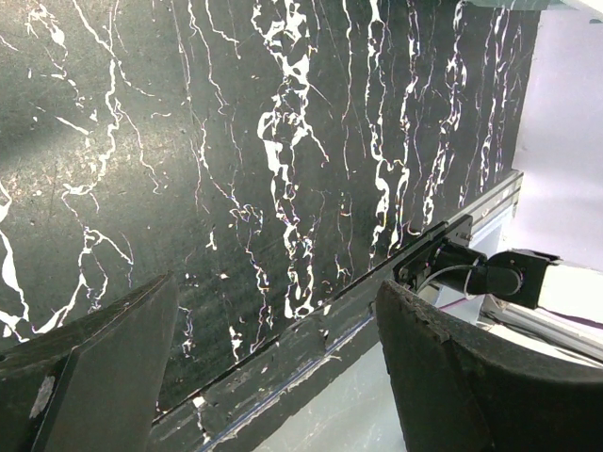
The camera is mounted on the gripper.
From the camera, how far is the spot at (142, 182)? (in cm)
approximately 25.4cm

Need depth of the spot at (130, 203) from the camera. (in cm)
approximately 25.3cm

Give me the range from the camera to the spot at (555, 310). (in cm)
approximately 48.2cm

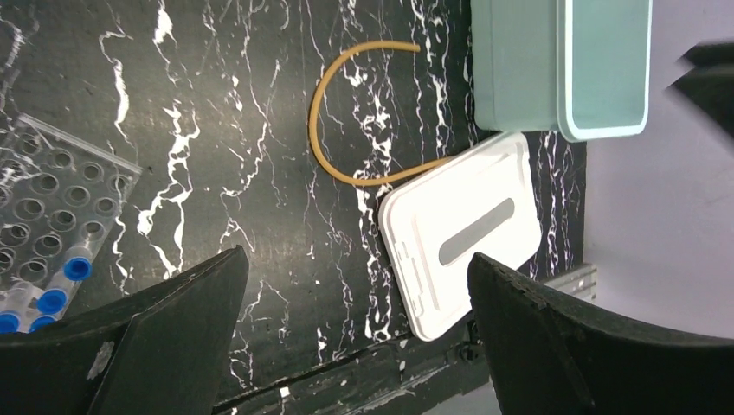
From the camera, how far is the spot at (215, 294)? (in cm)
approximately 11.7cm

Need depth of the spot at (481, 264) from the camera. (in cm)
approximately 13.1cm

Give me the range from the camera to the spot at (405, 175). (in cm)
approximately 45.9cm

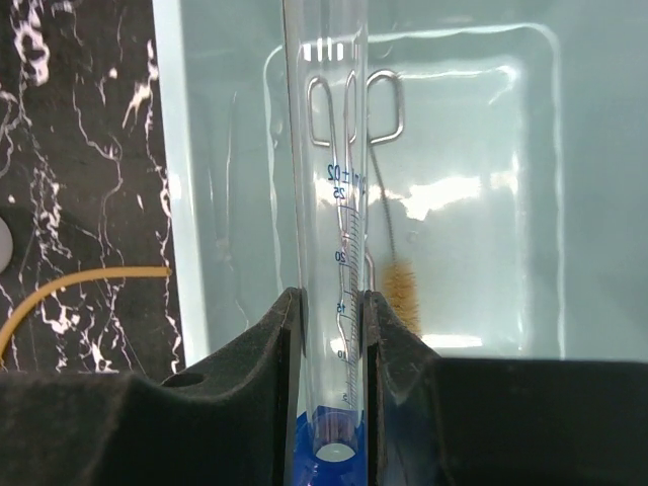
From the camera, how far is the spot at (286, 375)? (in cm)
approximately 10.7cm

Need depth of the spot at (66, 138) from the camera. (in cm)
approximately 34.4cm

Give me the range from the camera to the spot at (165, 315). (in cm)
approximately 34.6cm

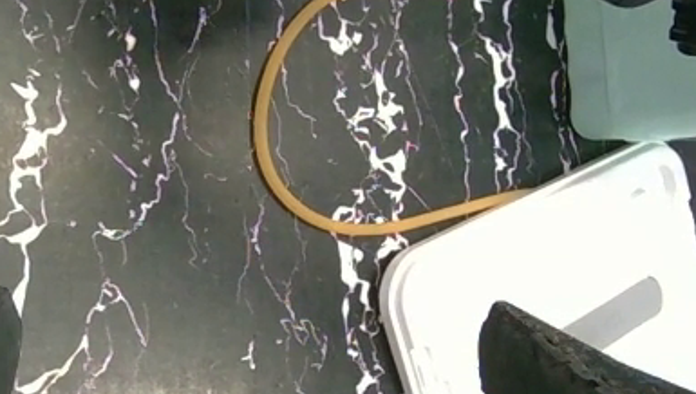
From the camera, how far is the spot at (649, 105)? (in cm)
approximately 53.0cm

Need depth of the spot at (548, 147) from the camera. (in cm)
approximately 57.7cm

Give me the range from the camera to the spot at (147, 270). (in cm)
approximately 40.5cm

